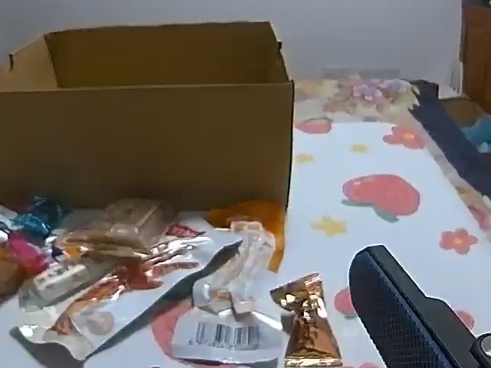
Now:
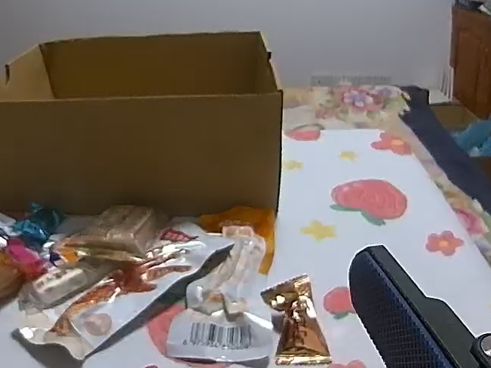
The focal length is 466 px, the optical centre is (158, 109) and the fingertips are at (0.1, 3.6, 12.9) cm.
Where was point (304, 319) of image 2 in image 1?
[314, 320]
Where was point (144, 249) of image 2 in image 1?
[149, 244]
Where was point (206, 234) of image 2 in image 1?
[213, 230]
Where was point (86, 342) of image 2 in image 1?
[87, 342]
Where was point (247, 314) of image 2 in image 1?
[255, 314]
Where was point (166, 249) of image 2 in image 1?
[172, 245]
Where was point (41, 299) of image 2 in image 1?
[42, 296]
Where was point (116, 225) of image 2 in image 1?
[121, 220]
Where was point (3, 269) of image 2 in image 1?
[3, 264]
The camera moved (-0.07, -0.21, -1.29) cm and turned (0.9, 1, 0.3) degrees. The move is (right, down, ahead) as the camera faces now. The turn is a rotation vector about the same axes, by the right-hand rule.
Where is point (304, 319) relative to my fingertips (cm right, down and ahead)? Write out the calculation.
Same point in image 1: (314, 320)
Lens distortion: too large to triangulate
Depth by eye: about 26.9 cm
Right of the camera: about 9.4 cm
Down from the camera: about 13.6 cm
From the fingertips = (right, down, depth) - fingertips = (9.4, 13.6, 26.9) - (0.1, 3.6, 12.9) = (9.3, 10.0, 14.0) cm
Between the fingers? no
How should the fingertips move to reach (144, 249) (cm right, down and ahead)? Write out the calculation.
Same point in image 1: (149, 244)
Lens distortion: small
Corrected for the turn = (149, 244) rotated by (-0.9, -1, -0.3) degrees = (142, 252)
Disparity in y = 252 - 249 = 3 px, too small to triangulate
Depth by eye: about 34.2 cm
Right of the camera: about -1.1 cm
Down from the camera: about 10.6 cm
From the fingertips = (right, down, depth) - fingertips = (-1.1, 10.6, 34.2) - (0.1, 3.6, 12.9) = (-1.2, 7.0, 21.3) cm
Between the fingers? no
